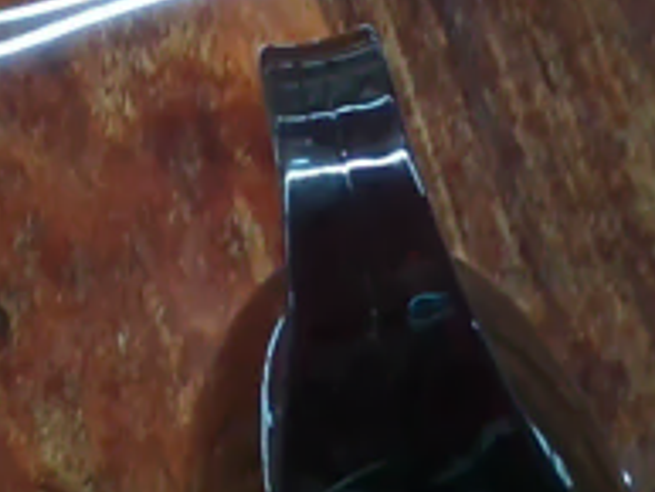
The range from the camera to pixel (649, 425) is 515 millimetres.
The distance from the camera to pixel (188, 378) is 513 millimetres.
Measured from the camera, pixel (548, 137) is 544 millimetres away.
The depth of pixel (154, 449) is 505 millimetres.
